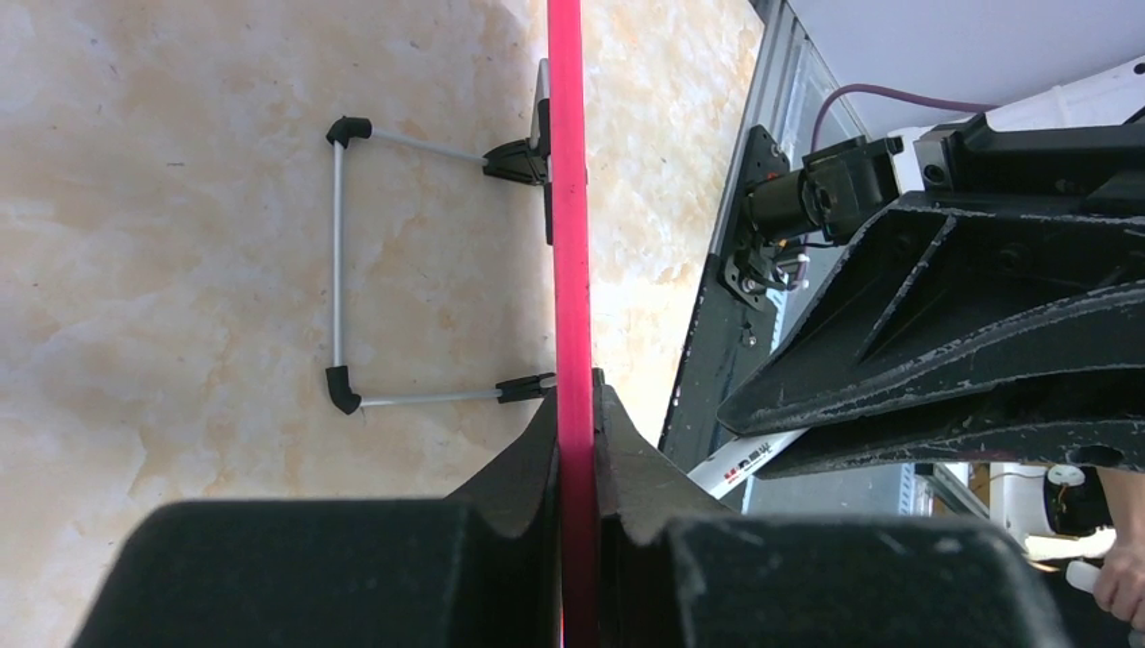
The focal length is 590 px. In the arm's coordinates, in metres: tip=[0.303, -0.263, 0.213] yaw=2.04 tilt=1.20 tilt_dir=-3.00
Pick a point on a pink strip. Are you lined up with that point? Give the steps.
Pink strip: at (566, 74)
Spot straight below the gripper: (333, 424)
Error right in the image ≈ -0.036 m, after correcting for the viewing angle (in raw pixels, the point is right of the landing spot)
Error up in the image ≈ 0.055 m
Image right, in the arm's axes = (cos(yaw), sin(yaw)) = (cos(2.04), sin(2.04)) = (-0.452, 0.892)
Image up, in the arm's axes = (-sin(yaw), cos(yaw)) = (-0.892, -0.452)
Move = error right × image right + error up × image up = -0.036 × (-0.452, 0.892) + 0.055 × (-0.892, -0.452) = (-0.033, -0.057) m
Goal = tip + move = (0.303, -0.263) + (-0.033, -0.057) = (0.270, -0.320) m
Length of the move = √((-0.033)² + (-0.057)²) = 0.066 m
Lined up (within 0.02 m)? 0.066 ≥ 0.02, so no
